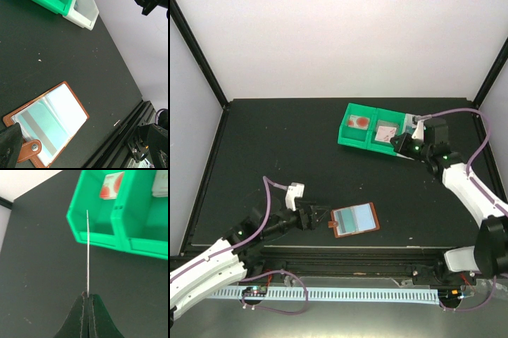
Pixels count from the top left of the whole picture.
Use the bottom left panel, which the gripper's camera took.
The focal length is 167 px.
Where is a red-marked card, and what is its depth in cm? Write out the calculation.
Position in the image: (110, 185)
Edges: (106, 199), (115, 173)
Apparent span = √((115 - 106)² + (199 - 173)²) = 28 px
Actual span ≈ 6.0 cm
Depth = focal length · actual span / apparent span = 167 · 6.0 / 28 = 35.8 cm
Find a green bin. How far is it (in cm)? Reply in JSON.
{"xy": [135, 243], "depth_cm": 25.5}
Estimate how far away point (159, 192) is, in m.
0.28
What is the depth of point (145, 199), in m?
0.28
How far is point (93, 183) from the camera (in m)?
0.36
